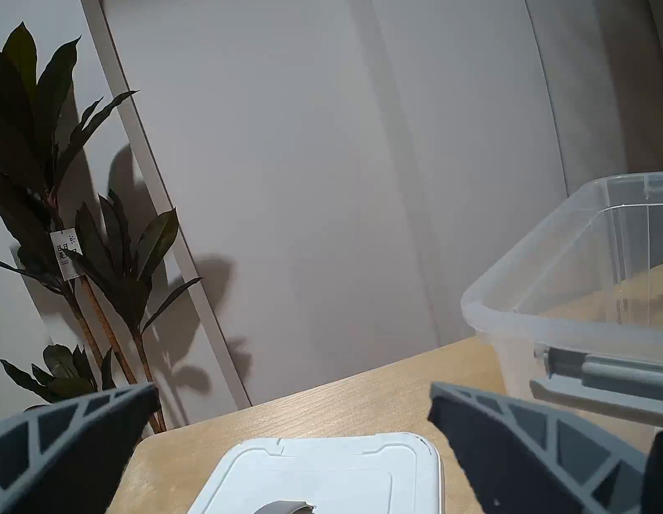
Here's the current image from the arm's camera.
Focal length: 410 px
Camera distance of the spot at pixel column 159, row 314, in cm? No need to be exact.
roughly 124 cm
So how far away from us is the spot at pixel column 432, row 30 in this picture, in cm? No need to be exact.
roughly 119 cm
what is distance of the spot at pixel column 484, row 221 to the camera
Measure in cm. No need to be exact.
roughly 134 cm
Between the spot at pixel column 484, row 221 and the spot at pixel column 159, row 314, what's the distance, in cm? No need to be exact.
roughly 110 cm
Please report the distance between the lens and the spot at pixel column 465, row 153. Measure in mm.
roughly 1281 mm
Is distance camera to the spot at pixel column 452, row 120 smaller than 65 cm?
no
